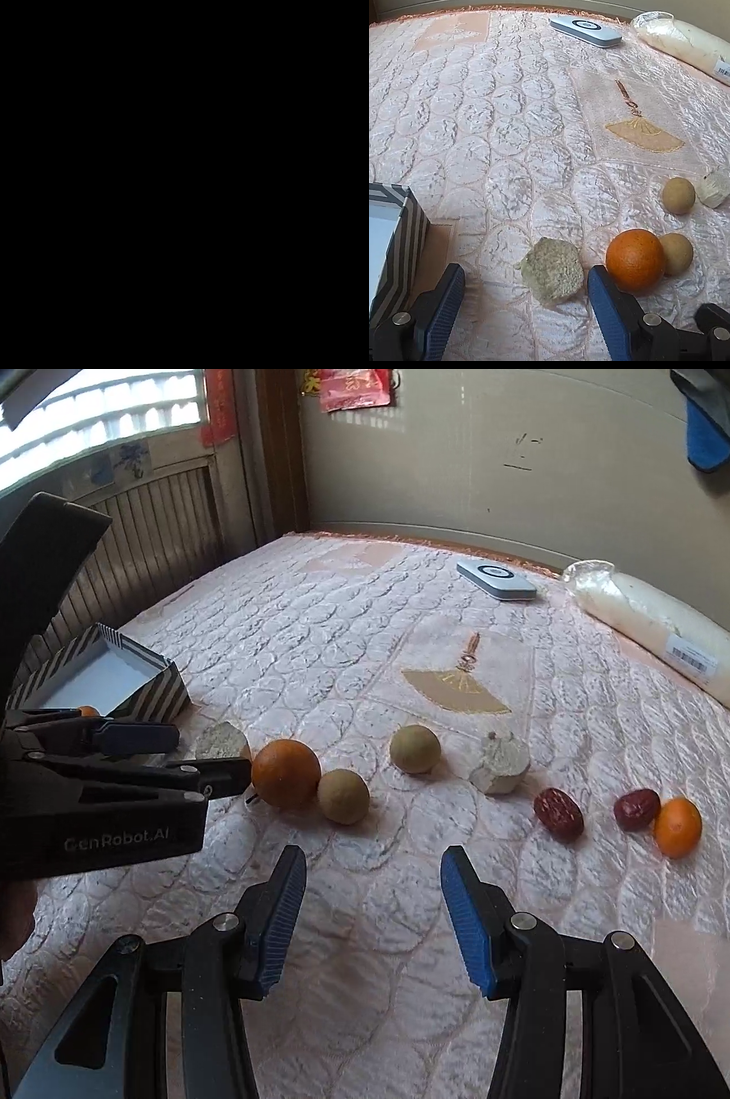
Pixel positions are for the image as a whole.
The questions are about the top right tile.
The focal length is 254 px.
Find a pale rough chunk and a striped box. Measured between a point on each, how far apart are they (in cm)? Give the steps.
Pale rough chunk: at (552, 269), depth ~ 11.4 cm
Striped box: at (403, 224), depth ~ 10.2 cm
Offset across the image ~ 6.9 cm
Depth offset = 11.4 - 10.2 = 1.2 cm
Distance = sqrt(offset across the image**2 + depth offset**2) = sqrt(6.9**2 + 1.2**2) = 7.0 cm
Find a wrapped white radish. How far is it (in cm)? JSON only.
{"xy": [713, 58], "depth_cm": 24.1}
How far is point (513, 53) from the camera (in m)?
0.247
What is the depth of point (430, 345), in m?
0.069
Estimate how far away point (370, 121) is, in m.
0.187
